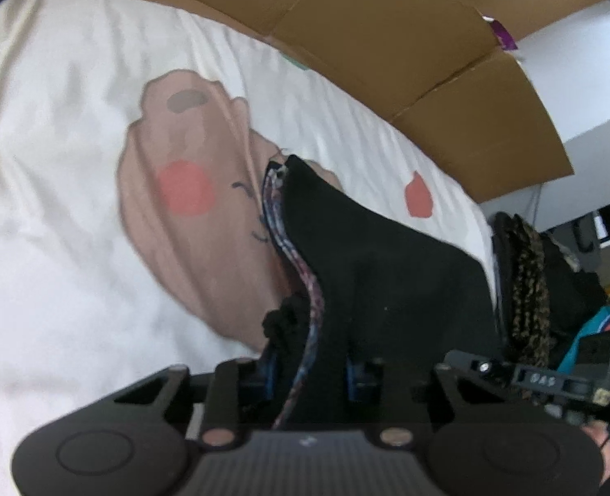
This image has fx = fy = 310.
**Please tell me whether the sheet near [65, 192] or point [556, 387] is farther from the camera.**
Point [556, 387]

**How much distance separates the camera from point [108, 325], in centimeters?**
13.0 cm

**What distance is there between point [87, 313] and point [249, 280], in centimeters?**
10.4 cm

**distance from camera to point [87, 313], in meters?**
0.125 m

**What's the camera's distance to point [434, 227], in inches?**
15.0 in

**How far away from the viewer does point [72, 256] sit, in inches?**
5.1 in

